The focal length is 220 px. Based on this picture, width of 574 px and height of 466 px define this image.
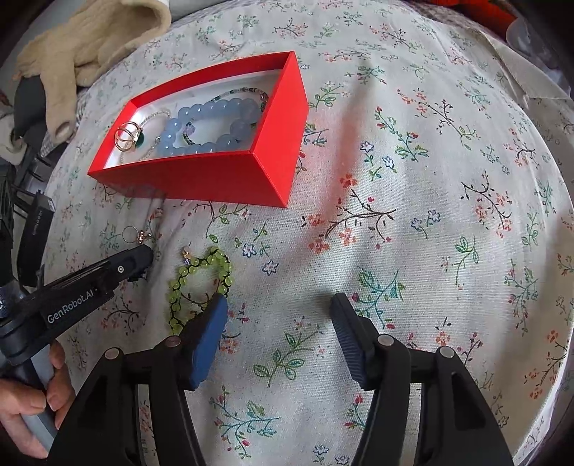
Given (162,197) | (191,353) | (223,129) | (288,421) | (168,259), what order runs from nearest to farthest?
(191,353) < (288,421) < (223,129) < (168,259) < (162,197)

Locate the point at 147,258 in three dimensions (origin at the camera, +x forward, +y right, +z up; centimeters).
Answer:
(15.2, -10.5, -1.3)

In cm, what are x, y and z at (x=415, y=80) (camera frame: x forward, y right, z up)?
(14.4, 13.5, 16.1)

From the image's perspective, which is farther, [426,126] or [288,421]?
[426,126]

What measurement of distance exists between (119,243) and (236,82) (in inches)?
7.12

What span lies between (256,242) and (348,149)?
90 mm

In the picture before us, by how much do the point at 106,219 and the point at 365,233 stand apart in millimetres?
257

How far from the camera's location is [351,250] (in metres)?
0.12

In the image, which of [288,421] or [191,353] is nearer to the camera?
[191,353]

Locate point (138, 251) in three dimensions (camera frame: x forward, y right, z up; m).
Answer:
(0.146, -0.110, -0.007)

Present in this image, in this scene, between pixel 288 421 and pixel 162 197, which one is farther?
pixel 162 197

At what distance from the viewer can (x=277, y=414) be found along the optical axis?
10.1 centimetres

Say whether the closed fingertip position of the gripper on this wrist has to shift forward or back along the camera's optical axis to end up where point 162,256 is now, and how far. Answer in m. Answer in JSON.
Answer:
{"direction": "forward", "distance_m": 0.020}

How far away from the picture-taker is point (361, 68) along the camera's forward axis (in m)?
0.16

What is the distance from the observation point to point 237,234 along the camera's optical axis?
142 mm

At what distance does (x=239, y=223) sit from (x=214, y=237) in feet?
0.07

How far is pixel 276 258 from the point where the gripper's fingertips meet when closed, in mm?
27

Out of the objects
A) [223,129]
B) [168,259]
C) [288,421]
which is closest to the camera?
[288,421]

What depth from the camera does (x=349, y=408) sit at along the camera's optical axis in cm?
9.6

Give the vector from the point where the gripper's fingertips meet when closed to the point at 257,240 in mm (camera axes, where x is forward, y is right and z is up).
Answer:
(9, -15, 38)

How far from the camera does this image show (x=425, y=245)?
11.4cm

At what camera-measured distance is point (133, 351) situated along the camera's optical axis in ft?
0.46

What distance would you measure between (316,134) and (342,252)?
0.10 meters

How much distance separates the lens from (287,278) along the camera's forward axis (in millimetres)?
127

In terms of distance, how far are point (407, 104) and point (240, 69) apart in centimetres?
14.1

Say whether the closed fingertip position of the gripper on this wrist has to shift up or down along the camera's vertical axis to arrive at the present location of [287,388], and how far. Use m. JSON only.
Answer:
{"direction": "down", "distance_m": 0.047}

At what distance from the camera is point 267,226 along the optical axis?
0.14 m
